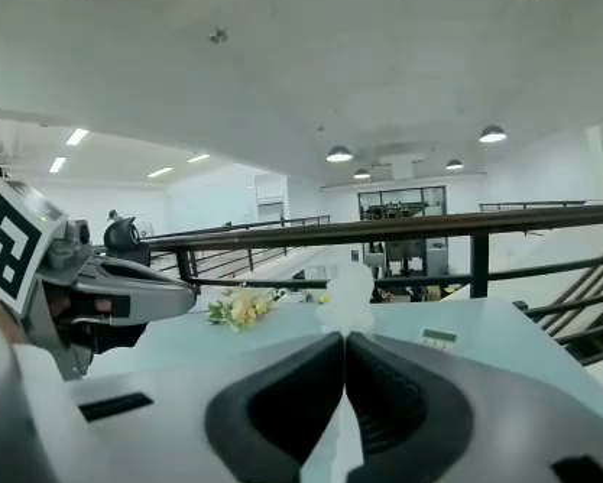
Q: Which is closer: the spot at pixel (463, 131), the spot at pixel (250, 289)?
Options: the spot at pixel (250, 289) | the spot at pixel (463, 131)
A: the spot at pixel (250, 289)
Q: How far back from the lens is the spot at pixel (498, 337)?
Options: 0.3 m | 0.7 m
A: 0.3 m
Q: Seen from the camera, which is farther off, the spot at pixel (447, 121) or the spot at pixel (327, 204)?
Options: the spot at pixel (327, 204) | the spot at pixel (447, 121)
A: the spot at pixel (327, 204)
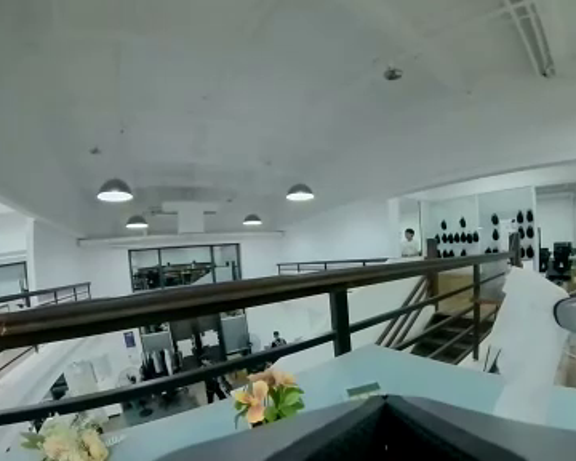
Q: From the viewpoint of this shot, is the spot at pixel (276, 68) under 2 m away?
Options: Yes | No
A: No
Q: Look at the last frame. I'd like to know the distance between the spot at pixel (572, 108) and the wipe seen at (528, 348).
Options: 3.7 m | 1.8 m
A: 3.7 m
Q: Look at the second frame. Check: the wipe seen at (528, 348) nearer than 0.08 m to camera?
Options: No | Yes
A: No
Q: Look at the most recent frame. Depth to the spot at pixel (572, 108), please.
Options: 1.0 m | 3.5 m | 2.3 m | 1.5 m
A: 1.5 m
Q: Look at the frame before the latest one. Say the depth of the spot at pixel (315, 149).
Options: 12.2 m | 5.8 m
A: 5.8 m
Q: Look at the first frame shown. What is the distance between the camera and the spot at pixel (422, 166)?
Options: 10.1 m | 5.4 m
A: 5.4 m
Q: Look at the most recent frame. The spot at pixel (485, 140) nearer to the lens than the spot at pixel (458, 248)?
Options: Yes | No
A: Yes
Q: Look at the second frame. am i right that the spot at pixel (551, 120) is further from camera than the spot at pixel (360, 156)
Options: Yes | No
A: No
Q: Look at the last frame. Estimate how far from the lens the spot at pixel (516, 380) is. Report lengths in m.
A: 0.1 m.
